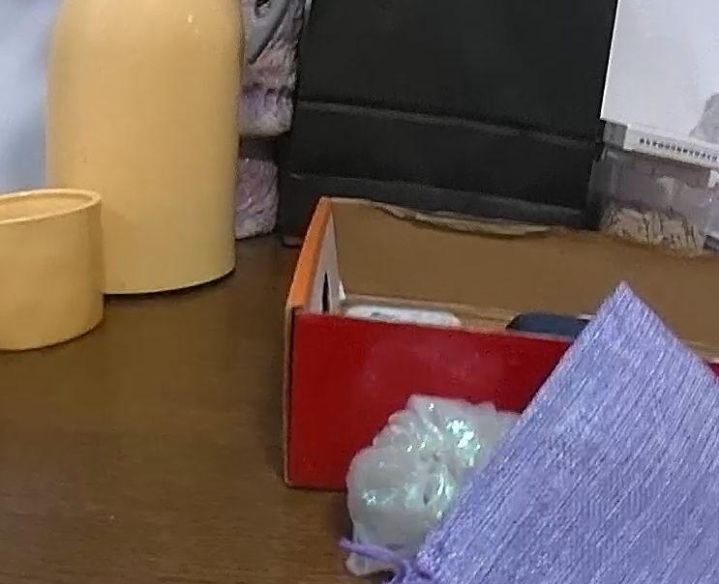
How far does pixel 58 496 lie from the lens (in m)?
0.251

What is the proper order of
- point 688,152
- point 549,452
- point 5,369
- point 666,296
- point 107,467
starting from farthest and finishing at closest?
point 688,152
point 666,296
point 5,369
point 107,467
point 549,452

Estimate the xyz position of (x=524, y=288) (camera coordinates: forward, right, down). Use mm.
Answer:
(471, 109, -4)

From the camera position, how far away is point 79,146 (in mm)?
443

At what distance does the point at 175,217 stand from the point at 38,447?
21.7 cm

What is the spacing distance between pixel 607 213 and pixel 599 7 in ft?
0.608

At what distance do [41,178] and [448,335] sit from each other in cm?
63.5

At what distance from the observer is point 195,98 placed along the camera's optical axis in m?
0.459

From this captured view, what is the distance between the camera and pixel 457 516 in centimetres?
19.3

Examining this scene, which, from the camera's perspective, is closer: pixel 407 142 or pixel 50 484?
pixel 50 484

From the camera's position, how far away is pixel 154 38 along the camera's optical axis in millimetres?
431

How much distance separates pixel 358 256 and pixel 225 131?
131 millimetres

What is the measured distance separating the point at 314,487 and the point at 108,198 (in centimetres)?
27.3

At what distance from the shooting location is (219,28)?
1.498 ft

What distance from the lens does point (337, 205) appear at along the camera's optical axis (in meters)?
0.455

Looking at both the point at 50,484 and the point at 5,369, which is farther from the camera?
the point at 5,369

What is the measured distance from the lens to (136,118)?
0.441m

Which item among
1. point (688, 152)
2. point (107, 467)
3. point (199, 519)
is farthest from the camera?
point (688, 152)

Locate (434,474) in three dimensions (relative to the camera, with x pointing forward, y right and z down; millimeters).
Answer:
(201, 22, 52)

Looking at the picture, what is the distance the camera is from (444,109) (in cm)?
59.8

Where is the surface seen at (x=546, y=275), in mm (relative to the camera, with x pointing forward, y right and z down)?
(468, 122, -14)

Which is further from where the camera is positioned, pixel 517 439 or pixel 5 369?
pixel 5 369

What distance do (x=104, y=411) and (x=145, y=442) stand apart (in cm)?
3.9
